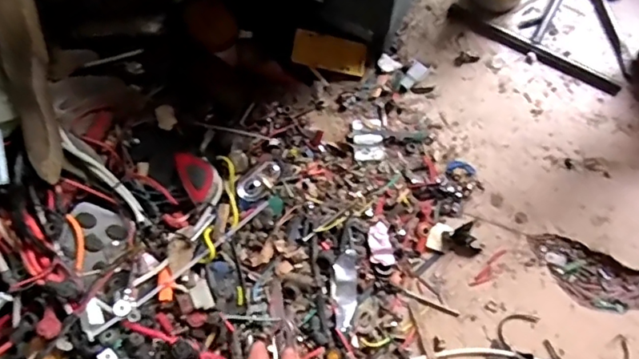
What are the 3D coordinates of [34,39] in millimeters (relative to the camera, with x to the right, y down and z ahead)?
(-266, -130, 511)

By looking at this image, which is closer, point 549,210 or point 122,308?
point 122,308

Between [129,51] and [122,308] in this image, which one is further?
[129,51]

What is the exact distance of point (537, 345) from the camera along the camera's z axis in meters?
0.513

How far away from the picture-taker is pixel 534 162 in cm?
55.9

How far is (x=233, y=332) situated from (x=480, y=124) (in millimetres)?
325

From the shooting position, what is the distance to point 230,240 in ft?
1.721

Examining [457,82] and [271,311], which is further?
[457,82]

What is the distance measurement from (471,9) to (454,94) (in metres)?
0.105

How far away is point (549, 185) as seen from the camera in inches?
21.76

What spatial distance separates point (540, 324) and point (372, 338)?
16.0 cm

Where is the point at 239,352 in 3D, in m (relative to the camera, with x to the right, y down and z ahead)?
(-0.074, 0.159, 0.504)

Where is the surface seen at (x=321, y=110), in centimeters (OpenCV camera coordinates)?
(0.2, -7.4, 58.2)

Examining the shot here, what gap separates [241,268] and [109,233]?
131mm

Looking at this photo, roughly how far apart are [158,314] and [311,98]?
264 millimetres

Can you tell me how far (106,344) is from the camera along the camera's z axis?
1.599 feet

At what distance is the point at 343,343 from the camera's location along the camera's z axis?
51.1 centimetres

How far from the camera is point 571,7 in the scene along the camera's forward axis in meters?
0.603

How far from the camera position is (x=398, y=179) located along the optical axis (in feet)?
1.816

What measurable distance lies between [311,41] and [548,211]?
0.297m

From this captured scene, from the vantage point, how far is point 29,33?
51.1 cm
